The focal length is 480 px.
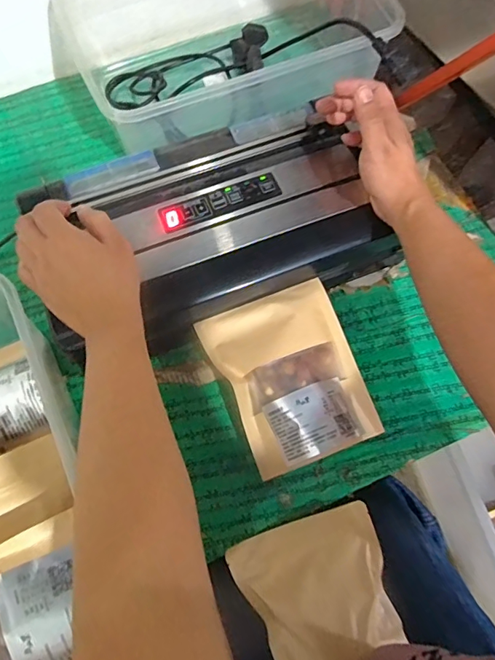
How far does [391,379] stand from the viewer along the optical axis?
0.511 m

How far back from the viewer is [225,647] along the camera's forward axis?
25.8cm

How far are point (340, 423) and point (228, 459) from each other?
11.9cm

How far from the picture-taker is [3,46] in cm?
61.4

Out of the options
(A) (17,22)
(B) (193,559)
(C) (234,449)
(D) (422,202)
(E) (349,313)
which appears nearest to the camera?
(B) (193,559)

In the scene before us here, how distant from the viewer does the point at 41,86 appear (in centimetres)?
67.2

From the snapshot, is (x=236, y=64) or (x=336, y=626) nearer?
(x=336, y=626)

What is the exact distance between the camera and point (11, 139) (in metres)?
0.637

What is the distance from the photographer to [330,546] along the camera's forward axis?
1.460 ft

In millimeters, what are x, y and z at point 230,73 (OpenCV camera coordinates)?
(-24, -358, 667)

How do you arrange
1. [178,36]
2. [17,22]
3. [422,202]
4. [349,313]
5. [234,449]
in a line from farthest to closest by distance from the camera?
[178,36] > [17,22] > [349,313] > [234,449] > [422,202]

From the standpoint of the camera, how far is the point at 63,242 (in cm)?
38.3

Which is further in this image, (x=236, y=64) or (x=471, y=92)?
(x=236, y=64)

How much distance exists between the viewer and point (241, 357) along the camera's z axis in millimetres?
474

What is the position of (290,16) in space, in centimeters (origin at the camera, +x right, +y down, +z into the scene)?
(6.4, -46.8, 71.4)

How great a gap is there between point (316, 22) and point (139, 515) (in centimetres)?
73.6

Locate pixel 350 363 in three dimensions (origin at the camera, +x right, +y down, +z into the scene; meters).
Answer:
(0.103, 0.033, 0.477)

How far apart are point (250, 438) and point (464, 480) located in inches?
16.57

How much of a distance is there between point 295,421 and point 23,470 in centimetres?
23.6

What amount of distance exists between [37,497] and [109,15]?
1.997 feet

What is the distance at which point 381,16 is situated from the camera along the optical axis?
0.582m

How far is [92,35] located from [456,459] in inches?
31.25

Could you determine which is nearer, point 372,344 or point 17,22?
point 372,344
